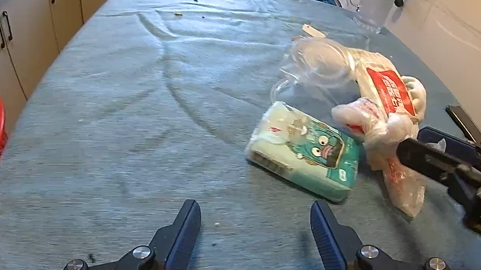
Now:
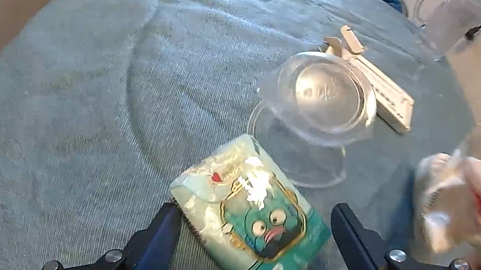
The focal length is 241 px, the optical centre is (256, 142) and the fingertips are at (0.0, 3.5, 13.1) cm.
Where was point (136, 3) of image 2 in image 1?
[144, 44]
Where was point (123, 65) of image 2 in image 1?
[162, 85]
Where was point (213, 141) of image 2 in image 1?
[256, 115]
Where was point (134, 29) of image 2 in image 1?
[155, 61]
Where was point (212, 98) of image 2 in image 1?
[241, 91]
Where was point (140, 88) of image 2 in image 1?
[186, 95]
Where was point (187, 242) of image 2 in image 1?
[270, 181]
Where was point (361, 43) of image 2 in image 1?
[321, 32]
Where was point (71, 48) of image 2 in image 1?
[106, 83]
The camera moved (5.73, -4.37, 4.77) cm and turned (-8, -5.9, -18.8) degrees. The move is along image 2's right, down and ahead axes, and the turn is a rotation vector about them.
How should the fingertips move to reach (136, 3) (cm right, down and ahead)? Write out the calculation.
Match in image 1: (144, 44)
Lens distortion: too large to triangulate
Depth ≈ 18.1 cm
Right of the camera ≈ -11.5 cm
Down from the camera ≈ -13.4 cm
From the fingertips = (right, down, depth) − fingertips = (-11.5, -13.4, 18.1) − (0.0, 3.5, 13.1) = (-11.5, -16.9, 5.0) cm
If I closed now, would that point be between the fingertips? no
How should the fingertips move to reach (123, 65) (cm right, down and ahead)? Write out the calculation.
Match in image 1: (162, 85)
Lens distortion: too large to triangulate
Depth ≈ 14.7 cm
Right of the camera ≈ -9.5 cm
Down from the camera ≈ -5.5 cm
From the fingertips = (right, down, depth) − fingertips = (-9.5, -5.5, 14.7) − (0.0, 3.5, 13.1) = (-9.5, -9.0, 1.6) cm
If I closed now, would that point be between the fingertips? no
